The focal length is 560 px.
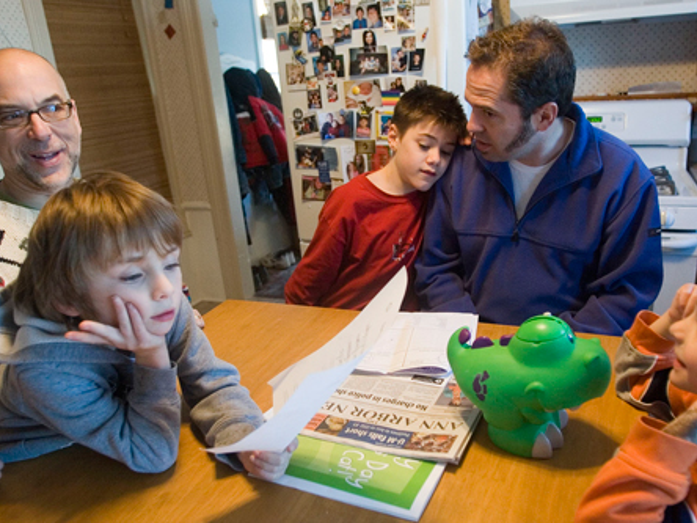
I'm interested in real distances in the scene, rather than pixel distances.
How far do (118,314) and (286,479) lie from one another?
0.32 meters

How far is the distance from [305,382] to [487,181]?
0.99 meters

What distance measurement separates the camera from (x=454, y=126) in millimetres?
1473

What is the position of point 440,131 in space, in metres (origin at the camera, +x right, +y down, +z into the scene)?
(0.24, -0.34, 1.45)

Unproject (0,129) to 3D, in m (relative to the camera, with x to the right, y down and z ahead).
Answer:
(-0.67, -0.25, 1.07)

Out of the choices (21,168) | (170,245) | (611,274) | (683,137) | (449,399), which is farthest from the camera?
(683,137)

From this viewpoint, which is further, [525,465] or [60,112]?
[60,112]

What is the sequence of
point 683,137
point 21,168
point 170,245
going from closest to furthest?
1. point 170,245
2. point 21,168
3. point 683,137

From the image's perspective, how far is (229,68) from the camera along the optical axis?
3564mm

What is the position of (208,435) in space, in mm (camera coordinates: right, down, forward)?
(-210, 260, 827)

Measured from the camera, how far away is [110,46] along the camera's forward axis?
9.35 ft

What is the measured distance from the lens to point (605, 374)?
73cm

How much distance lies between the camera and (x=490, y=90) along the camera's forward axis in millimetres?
1316

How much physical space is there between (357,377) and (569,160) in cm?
75

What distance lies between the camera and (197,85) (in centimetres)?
294

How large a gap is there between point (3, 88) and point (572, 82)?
4.08 ft

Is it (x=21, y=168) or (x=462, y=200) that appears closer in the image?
(x=21, y=168)

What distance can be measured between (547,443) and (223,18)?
3.55m

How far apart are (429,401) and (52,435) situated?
1.92 feet

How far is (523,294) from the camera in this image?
1.36 meters

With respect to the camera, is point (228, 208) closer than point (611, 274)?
No

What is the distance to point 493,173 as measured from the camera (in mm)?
1394

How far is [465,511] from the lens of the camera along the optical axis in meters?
0.68
